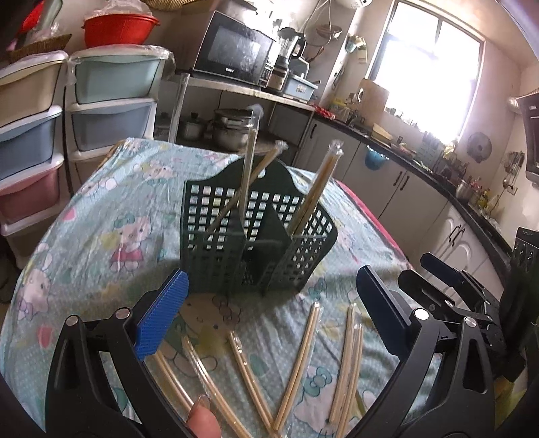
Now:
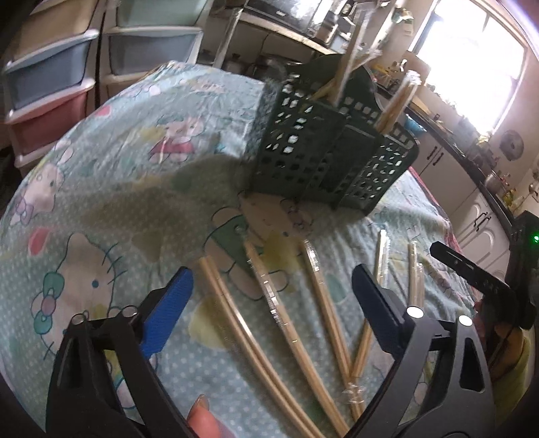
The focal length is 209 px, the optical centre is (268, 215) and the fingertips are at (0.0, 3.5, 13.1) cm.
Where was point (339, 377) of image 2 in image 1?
[263, 428]
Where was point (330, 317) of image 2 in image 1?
[252, 387]
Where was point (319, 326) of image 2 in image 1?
[243, 394]
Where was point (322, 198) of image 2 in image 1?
[249, 289]
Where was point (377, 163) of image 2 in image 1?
[294, 256]
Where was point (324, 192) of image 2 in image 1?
[249, 285]
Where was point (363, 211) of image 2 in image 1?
[296, 288]
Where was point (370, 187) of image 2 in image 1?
[293, 273]
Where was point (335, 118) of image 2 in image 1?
[234, 240]
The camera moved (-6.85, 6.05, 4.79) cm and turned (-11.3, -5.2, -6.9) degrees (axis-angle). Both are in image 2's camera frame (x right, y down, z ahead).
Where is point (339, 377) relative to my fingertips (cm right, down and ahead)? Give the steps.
Same point in image 1: (263, 428)
Lens distortion: too large to triangulate
Depth ≈ 11.1 cm
Right of the camera ≈ 5.1 cm
Down from the camera ≈ 11.9 cm
Offset = (right, down, depth) - fingertips = (5.1, 11.9, 11.1) - (0.0, 3.5, 13.1) = (5.1, 8.4, -2.0) cm
If I closed now, would that point be between the fingertips? no
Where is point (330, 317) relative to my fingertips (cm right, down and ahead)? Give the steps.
Same point in image 1: (252, 387)
Lens distortion: too large to triangulate
Depth ≈ 14.3 cm
Right of the camera ≈ 4.8 cm
Down from the camera ≈ 8.0 cm
Offset = (right, down, depth) - fingertips = (4.8, 8.0, 14.3) - (0.0, 3.5, 13.1) = (4.8, 4.5, 1.2) cm
If I closed now, would that point be between the fingertips? no
